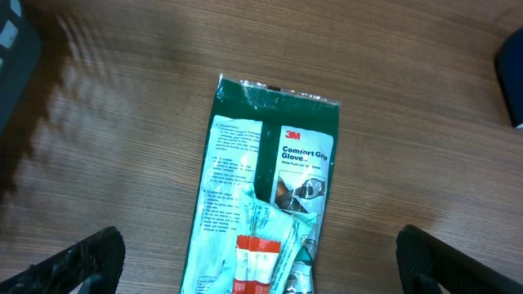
[request] The gripper tips — how far from the green glove package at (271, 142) in cm? Round it. Spell it out.
[reply] eighteen centimetres
